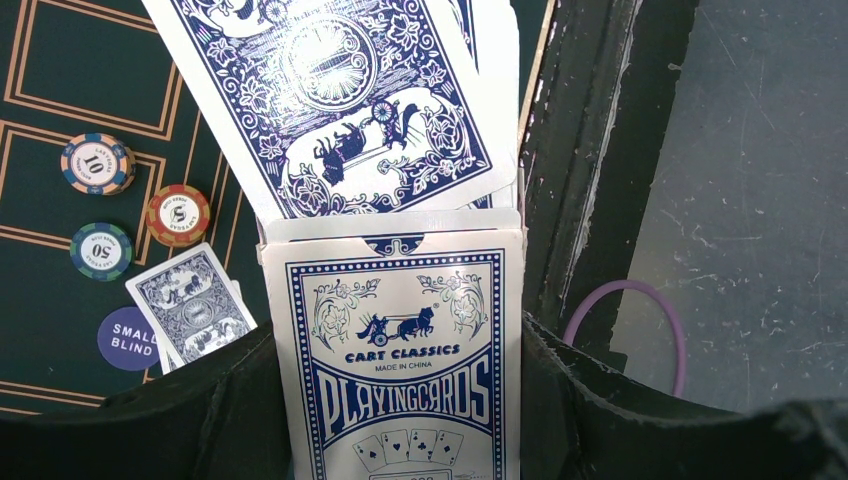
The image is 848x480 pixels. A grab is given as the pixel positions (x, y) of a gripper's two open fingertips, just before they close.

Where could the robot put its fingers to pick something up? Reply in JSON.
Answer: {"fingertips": [[103, 210], [115, 122]]}

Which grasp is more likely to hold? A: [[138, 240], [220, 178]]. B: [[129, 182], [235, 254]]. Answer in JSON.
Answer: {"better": "A", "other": "blocked"}

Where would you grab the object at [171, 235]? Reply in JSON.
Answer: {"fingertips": [[183, 171], [187, 259]]}

